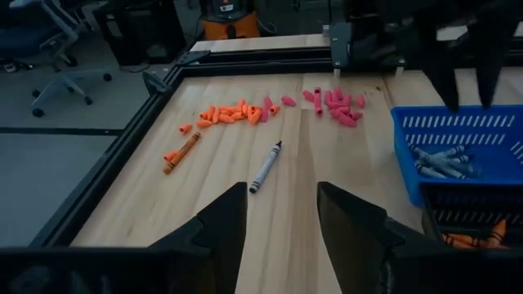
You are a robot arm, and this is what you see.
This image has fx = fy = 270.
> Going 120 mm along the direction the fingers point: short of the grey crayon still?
Yes.
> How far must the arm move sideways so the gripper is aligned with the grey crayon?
Left: 9 mm.
